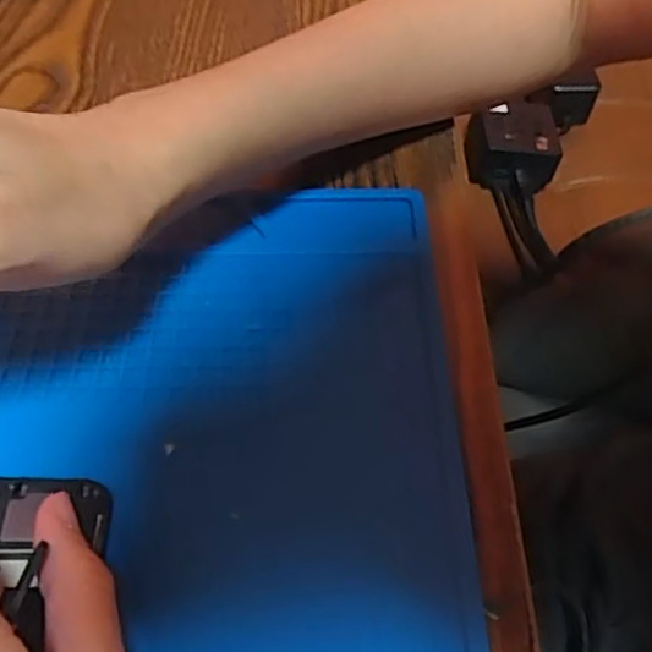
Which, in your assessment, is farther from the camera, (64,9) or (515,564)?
(64,9)

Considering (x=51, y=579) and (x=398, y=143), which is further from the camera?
(x=398, y=143)

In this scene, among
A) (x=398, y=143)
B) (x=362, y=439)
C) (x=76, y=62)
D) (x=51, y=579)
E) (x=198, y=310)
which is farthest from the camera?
(x=76, y=62)

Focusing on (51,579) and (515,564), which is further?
(515,564)

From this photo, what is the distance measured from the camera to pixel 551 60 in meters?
0.330

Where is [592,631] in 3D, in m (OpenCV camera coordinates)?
(0.143, 0.165, 0.421)

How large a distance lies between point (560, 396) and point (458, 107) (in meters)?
0.344

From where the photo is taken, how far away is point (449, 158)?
325 mm

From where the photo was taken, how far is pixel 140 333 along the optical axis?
0.257 m

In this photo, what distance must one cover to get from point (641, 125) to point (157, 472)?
0.678 meters

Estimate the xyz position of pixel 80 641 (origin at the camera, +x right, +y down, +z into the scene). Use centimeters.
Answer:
(-5.5, 7.1, 16.9)

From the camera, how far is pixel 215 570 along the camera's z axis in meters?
0.205

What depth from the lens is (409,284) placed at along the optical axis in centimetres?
27.3

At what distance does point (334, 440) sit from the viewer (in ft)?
0.765

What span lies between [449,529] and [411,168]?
0.518 ft

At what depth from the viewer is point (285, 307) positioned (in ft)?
0.872

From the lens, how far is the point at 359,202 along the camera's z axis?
0.984 ft

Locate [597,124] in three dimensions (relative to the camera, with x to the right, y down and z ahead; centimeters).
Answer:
(26.1, -19.5, 74.9)

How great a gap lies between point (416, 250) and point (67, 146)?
0.431 ft

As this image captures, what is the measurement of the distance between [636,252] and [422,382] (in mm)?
378

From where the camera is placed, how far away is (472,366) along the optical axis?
9.99 inches

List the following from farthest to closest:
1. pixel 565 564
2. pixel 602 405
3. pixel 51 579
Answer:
pixel 602 405
pixel 565 564
pixel 51 579
